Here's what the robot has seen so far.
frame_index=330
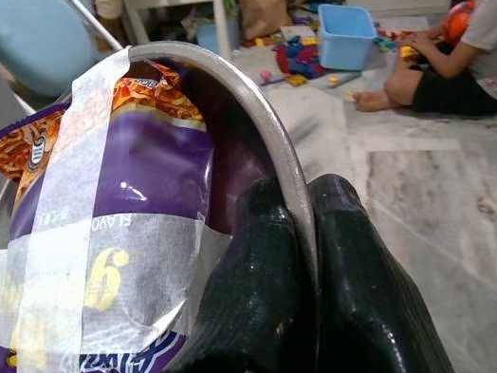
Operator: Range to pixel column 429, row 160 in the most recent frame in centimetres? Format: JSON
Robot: {"answer_cm": 121.5}
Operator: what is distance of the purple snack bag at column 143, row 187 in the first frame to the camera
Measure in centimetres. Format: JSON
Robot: {"answer_cm": 10.7}
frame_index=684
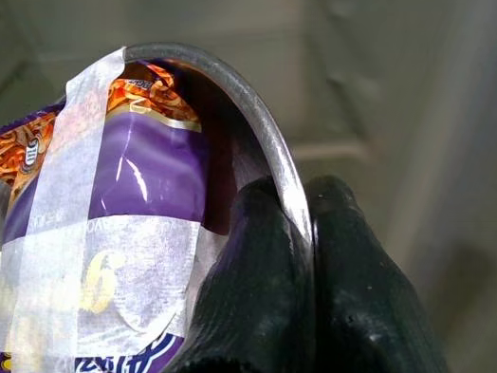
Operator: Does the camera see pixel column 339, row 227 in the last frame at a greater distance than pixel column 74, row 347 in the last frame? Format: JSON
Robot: {"answer": false}
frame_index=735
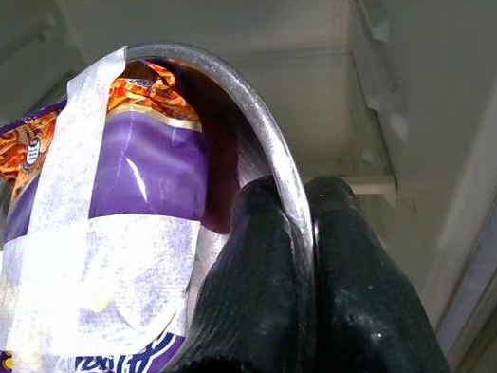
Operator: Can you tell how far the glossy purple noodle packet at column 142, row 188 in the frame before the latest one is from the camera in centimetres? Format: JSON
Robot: {"answer_cm": 11.2}
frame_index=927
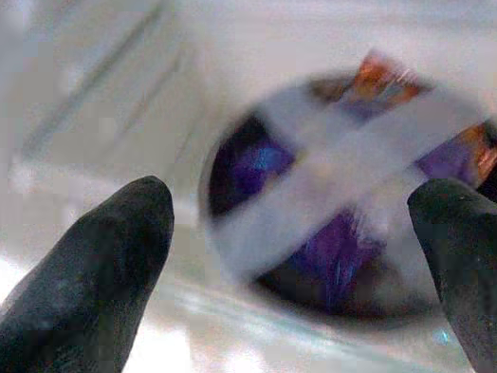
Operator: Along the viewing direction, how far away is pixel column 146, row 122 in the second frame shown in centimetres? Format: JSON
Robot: {"answer_cm": 11.7}
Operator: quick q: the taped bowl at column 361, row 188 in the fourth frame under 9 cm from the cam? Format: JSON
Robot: {"answer": false}
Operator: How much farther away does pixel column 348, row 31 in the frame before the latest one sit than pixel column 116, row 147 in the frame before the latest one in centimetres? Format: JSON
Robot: {"answer_cm": 29.4}
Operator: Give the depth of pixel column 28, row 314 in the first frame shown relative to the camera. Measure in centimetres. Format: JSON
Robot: {"answer_cm": 11.5}
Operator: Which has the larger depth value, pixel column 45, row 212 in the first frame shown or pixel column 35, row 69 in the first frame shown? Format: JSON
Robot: {"answer": "pixel column 35, row 69 in the first frame shown"}
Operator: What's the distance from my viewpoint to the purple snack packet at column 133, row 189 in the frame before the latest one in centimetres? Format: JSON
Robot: {"answer_cm": 11.1}
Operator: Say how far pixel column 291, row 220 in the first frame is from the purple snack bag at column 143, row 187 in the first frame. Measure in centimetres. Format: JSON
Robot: {"answer_cm": 5.0}
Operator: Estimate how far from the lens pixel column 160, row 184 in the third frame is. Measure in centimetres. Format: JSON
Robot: {"answer_cm": 11.4}
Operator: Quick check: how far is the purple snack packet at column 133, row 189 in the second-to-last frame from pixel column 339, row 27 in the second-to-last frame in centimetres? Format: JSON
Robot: {"answer_cm": 37.5}
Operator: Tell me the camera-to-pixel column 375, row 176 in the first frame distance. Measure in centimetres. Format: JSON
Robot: {"answer_cm": 119.4}
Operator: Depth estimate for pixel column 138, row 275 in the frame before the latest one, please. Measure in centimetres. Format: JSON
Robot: {"answer_cm": 10.6}
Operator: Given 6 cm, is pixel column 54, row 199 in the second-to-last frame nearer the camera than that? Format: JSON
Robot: {"answer": false}
